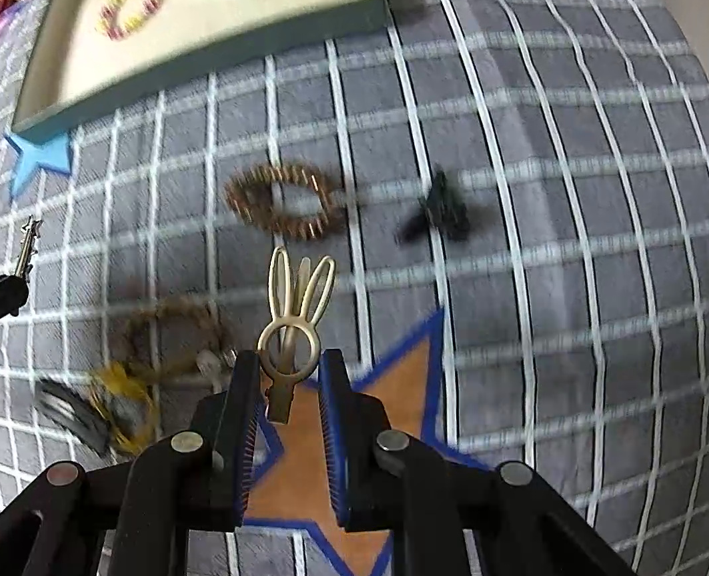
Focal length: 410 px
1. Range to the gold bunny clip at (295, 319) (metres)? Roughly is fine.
0.13 m
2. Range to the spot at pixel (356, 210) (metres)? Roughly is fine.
0.21 m
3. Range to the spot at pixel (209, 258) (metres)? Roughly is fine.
0.21 m
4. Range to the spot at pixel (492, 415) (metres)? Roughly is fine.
0.18 m
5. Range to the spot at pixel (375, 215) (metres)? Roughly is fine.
0.20 m
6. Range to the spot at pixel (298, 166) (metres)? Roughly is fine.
0.21 m
